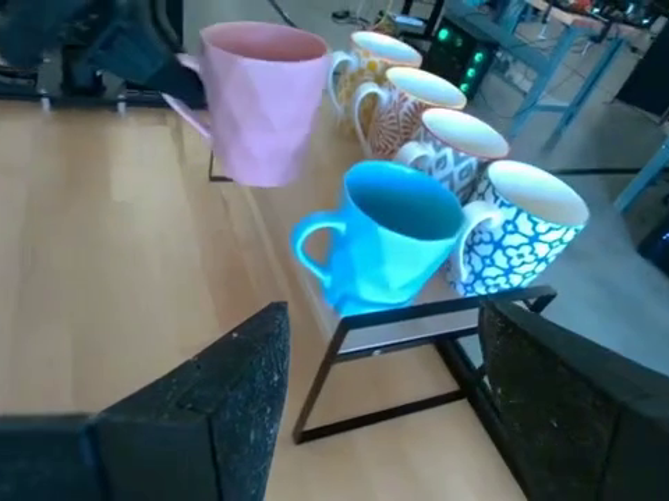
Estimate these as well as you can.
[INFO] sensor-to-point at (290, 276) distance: 0.57 meters
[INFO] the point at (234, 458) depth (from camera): 0.07 meters
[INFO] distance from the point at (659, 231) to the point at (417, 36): 2.37 meters
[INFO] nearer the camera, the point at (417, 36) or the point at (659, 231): The point at (659, 231)
